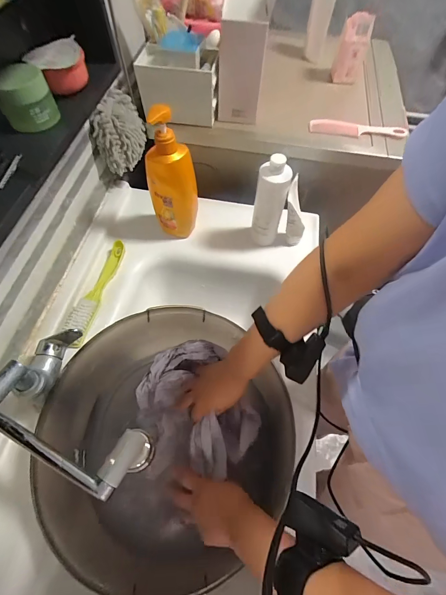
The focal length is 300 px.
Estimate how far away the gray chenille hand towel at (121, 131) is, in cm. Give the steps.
Edge pixels: (108, 90), (133, 171)
Actual size: about 17.6 cm
Size in pixels = sqrt((133 - 108)^2 + (171 - 90)^2) = 85 px
Distance = focal length * actual size / size in pixels = 300 * 17.6 / 85 = 62.1 cm
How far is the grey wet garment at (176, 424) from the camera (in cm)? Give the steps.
Edge pixels: (199, 340), (199, 474)
Actual size: about 23.0 cm
Size in pixels = 474 - 340 = 134 px
Distance = focal length * actual size / size in pixels = 300 * 23.0 / 134 = 51.5 cm
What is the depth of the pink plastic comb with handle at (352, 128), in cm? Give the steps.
Edge pixels: (308, 125), (408, 135)
Actual size: about 22.7 cm
Size in pixels = sqrt((408 - 308)^2 + (135 - 125)^2) = 100 px
Distance = focal length * actual size / size in pixels = 300 * 22.7 / 100 = 68.1 cm
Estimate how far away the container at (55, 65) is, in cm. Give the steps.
Edge pixels: (23, 61), (75, 40)
Actual size: about 7.6 cm
Size in pixels = sqrt((75 - 23)^2 + (61 - 40)^2) = 56 px
Distance = focal length * actual size / size in pixels = 300 * 7.6 / 56 = 40.7 cm
